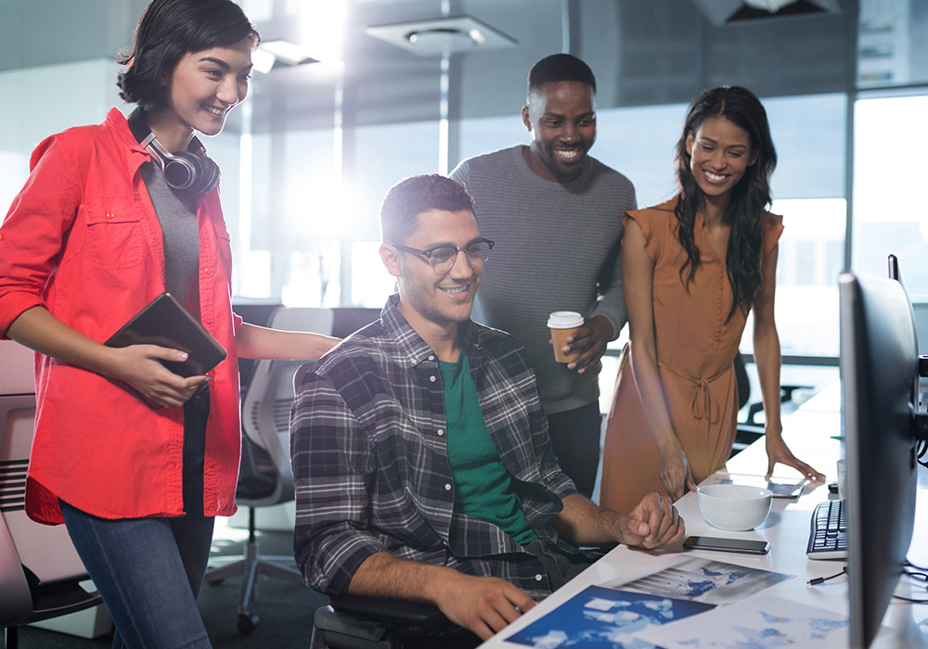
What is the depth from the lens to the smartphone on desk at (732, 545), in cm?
130.1
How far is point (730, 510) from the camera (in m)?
1.382
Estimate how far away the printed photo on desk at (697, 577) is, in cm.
113.9
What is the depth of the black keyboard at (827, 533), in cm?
132.9
